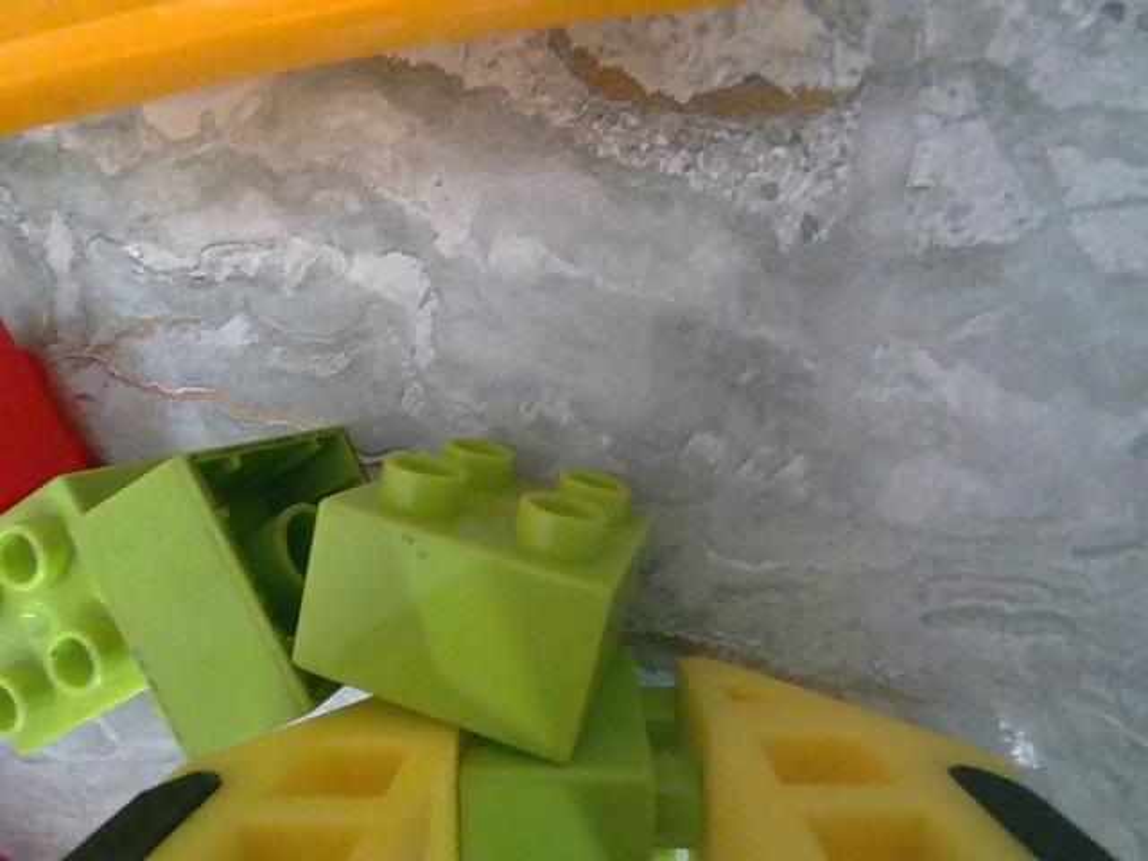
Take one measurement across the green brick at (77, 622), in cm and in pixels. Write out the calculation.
True span ≈ 3.6 cm
Edge pixels: (77, 474), (77, 725)
Span in the image = 725 - 474 = 251 px
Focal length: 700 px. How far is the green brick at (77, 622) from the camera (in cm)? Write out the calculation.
Depth = focal length × true span / span in the image = 700 × 3.6 / 251 = 10.0 cm
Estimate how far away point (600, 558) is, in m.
0.074
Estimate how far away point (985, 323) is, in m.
0.084
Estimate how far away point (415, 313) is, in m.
0.101
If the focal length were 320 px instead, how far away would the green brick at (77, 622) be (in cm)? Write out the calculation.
Depth = focal length × true span / span in the image = 320 × 3.6 / 251 = 4.6 cm
